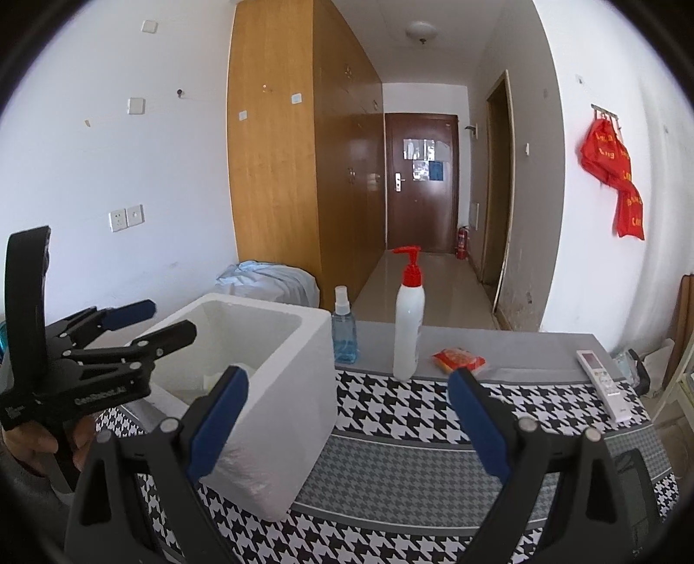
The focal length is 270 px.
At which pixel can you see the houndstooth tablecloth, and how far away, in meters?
[404, 417], 0.321 meters

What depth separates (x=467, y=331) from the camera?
493mm

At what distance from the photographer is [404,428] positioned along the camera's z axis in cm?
30.3

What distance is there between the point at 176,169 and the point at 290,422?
4.436 feet

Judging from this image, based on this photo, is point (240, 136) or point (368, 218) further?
point (368, 218)

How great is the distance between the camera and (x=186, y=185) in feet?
3.615

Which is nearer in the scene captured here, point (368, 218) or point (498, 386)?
point (498, 386)

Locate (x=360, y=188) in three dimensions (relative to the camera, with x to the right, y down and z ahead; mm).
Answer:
(109, -927, 2166)

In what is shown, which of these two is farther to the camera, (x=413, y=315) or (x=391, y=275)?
(x=391, y=275)

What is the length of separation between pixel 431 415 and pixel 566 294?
1.262 metres

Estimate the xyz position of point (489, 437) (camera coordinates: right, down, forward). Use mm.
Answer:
(47, 47, 70)

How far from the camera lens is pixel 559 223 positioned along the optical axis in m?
0.946

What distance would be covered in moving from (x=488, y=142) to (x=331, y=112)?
1.681 meters

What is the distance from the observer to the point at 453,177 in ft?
10.473

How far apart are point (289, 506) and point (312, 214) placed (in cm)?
135.1

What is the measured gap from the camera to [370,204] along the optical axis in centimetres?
260.6

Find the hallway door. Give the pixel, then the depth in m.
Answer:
(420, 182), 3.355 m

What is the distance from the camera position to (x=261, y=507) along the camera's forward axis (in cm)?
16.2

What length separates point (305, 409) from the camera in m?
0.221
